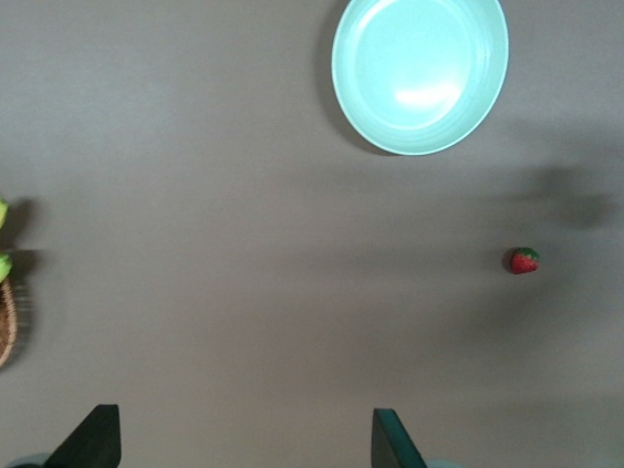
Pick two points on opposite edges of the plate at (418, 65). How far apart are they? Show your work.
True size ≈ 19.3 cm
Edge pixels: (333, 77), (503, 77)
Apparent size = 503 - 333 = 170 px
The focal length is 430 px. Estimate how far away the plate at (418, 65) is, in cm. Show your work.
Distance from the camera = focal length * true size / apparent size = 430 * 19.3 / 170 = 48.8 cm
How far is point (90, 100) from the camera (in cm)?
46.6
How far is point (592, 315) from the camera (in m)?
0.609
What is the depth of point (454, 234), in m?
0.552
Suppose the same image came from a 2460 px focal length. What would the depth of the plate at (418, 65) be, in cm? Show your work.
Distance from the camera = focal length * true size / apparent size = 2460 * 19.3 / 170 = 279.3 cm
